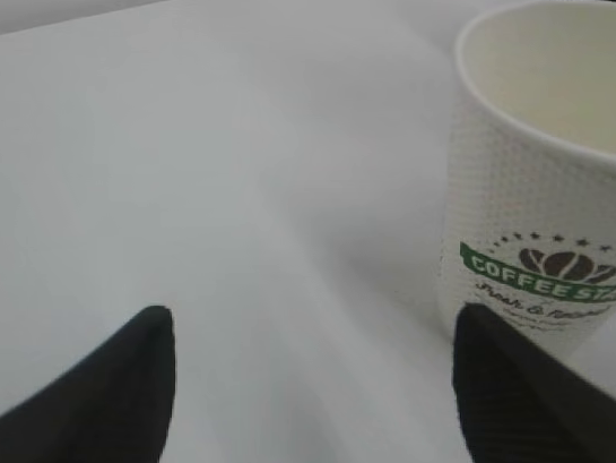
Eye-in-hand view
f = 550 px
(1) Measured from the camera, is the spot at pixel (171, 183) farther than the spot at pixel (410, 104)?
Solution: No.
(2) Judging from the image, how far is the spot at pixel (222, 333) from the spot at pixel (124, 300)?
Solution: Approximately 4.5 cm.
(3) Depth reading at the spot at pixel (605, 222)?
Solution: Approximately 14.1 cm.
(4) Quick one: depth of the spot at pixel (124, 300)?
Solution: Approximately 23.4 cm.
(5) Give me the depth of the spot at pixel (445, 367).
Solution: Approximately 21.6 cm.
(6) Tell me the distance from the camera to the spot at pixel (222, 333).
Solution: Approximately 22.4 cm.
